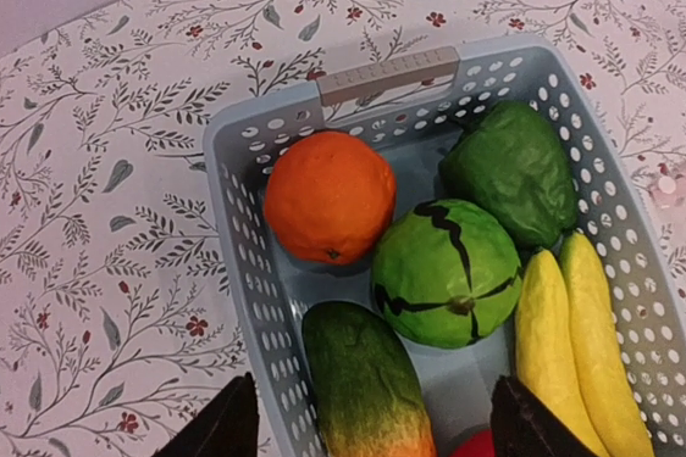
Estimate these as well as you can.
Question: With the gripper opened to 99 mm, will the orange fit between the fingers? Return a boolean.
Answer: true

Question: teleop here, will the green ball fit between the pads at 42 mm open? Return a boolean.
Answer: false

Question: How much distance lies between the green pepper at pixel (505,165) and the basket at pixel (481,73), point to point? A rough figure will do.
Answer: That's roughly 61 mm.

